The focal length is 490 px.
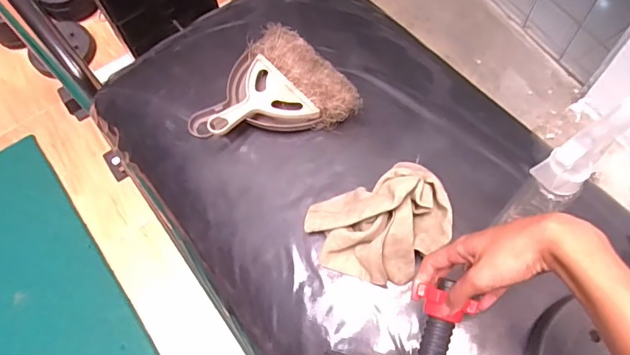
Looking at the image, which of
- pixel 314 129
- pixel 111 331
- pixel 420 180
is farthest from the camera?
pixel 111 331

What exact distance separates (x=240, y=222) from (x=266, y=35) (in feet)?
0.844

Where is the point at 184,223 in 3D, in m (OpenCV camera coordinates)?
(-0.170, 0.060, 0.635)

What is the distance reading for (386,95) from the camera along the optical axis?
62.1 centimetres

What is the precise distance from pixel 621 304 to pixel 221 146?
48.1 centimetres

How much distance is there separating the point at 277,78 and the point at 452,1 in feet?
3.199

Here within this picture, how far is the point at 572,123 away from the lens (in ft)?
4.098

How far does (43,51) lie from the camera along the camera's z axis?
2.426ft

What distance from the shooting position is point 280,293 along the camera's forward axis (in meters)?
0.552

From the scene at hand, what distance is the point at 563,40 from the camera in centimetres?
133.6

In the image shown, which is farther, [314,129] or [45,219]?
[45,219]

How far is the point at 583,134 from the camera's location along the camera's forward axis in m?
0.351

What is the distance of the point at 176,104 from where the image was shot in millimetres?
690

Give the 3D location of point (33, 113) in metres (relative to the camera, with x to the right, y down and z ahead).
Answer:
(-0.809, -0.185, 1.401)

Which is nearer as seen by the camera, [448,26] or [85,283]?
[85,283]

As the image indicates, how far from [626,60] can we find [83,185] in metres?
1.394

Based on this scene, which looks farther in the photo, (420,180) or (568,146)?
(420,180)

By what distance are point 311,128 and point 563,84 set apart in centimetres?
104.8

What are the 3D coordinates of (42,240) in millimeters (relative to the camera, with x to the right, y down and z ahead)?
(-712, 164, 1272)

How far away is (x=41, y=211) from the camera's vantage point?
1.309 metres

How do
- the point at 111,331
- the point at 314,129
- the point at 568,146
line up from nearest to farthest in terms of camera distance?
1. the point at 568,146
2. the point at 314,129
3. the point at 111,331

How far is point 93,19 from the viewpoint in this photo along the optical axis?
1576 mm

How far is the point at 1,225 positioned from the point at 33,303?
0.250m
